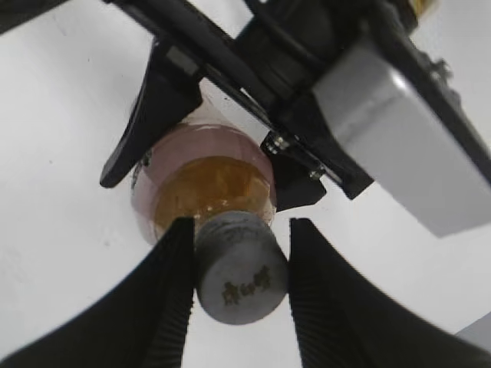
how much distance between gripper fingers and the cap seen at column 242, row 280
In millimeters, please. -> about 12 mm
